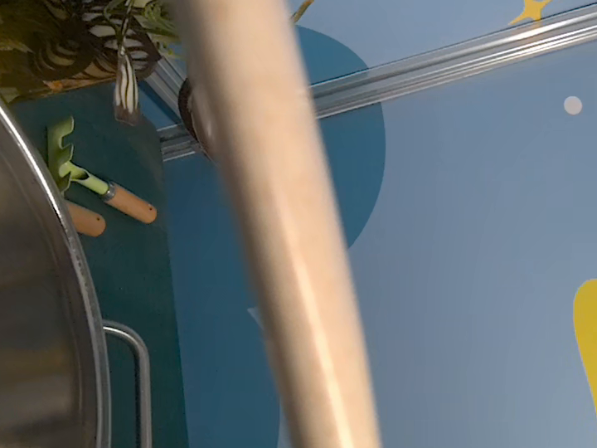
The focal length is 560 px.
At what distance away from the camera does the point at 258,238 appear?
6.3cm

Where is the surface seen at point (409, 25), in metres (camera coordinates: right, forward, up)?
(0.151, 0.717, 0.244)

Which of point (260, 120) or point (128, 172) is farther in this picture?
point (128, 172)

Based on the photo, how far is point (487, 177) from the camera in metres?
0.710

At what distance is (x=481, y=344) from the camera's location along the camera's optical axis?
0.657 metres

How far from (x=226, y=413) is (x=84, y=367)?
458 millimetres

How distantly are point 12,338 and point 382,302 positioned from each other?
1.604ft

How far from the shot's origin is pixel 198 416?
71.3 cm

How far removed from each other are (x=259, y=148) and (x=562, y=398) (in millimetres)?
668

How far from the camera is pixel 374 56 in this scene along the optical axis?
0.763m

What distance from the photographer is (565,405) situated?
2.006ft

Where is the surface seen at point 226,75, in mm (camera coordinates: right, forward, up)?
(-7, 61, 15)

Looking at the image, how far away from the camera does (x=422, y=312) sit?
2.257 ft

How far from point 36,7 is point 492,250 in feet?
1.784

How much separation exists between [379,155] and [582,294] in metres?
0.313

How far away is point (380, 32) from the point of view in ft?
2.371

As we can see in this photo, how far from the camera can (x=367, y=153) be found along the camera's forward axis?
763mm

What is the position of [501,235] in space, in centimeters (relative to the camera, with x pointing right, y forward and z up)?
(26.5, 68.5, -1.4)

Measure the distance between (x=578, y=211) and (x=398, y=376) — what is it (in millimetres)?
302
